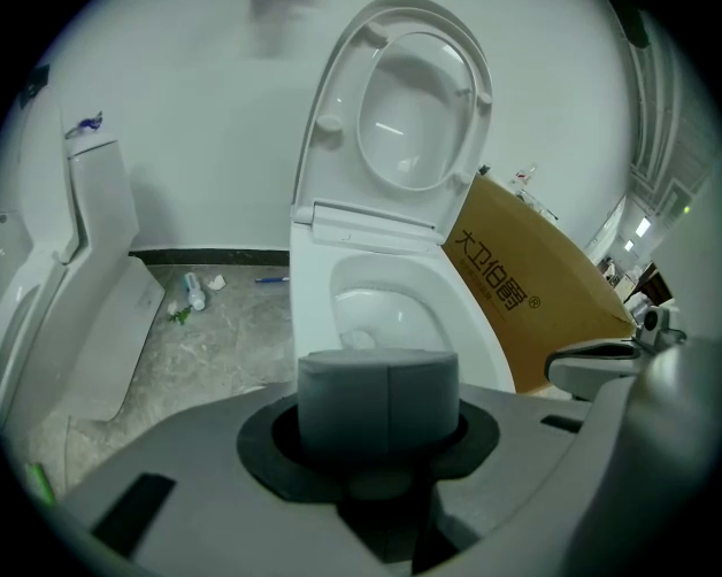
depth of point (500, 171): 59cm
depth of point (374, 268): 37cm
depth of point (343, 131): 23cm
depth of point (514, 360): 41cm
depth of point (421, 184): 36cm
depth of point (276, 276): 77cm
